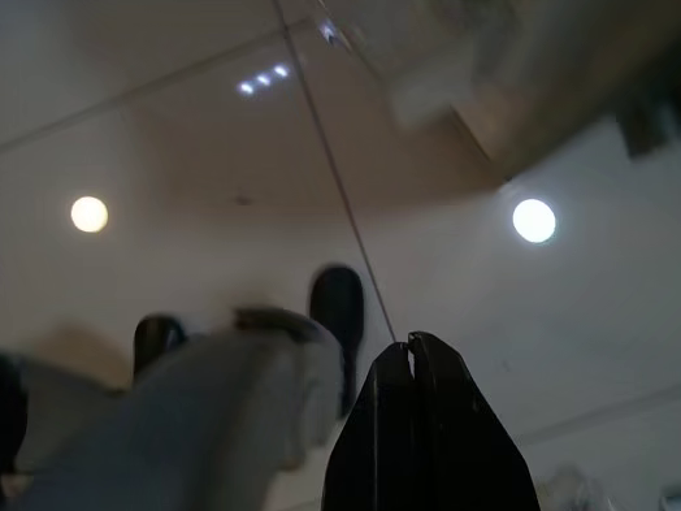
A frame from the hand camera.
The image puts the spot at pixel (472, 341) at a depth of 64 cm.
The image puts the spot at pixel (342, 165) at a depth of 66 cm.
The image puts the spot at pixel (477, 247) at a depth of 64 cm.
